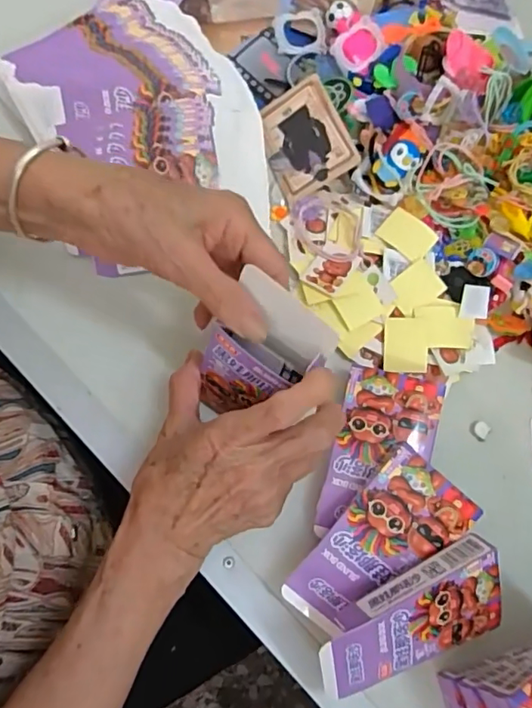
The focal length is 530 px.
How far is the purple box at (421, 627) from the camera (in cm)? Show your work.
Edge pixels: (319, 663), (500, 573)
True size ≈ 12.0 cm
Apparent size = √((500 - 319)² + (663 - 573)²) = 202 px
Depth = focal length · true size / apparent size = 530 · 12.0 / 202 = 31.5 cm
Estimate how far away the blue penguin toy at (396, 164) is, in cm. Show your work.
Edge pixels: (379, 181), (416, 145)
True size ≈ 3.9 cm
Apparent size = √((416 - 379)² + (181 - 145)²) = 52 px
Depth = focal length · true size / apparent size = 530 · 3.9 / 52 = 39.8 cm
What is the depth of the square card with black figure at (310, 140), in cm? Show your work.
Edge pixels: (280, 96), (328, 185)
True size ≈ 7.9 cm
Apparent size = √((328 - 280)² + (185 - 96)²) = 101 px
Depth = focal length · true size / apparent size = 530 · 7.9 / 101 = 41.5 cm
